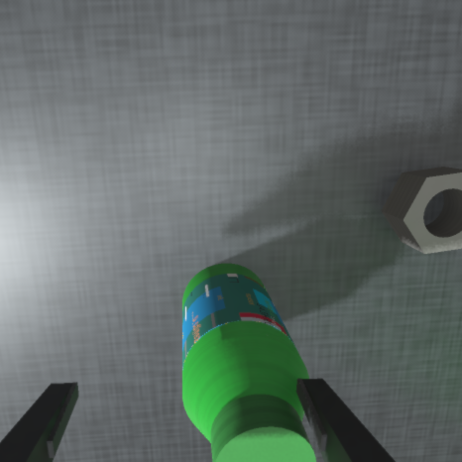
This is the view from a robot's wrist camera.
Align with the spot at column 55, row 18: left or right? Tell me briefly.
Left, that's it.
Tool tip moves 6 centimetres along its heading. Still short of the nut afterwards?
yes
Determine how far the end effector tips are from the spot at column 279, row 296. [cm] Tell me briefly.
10.0 centimetres away.
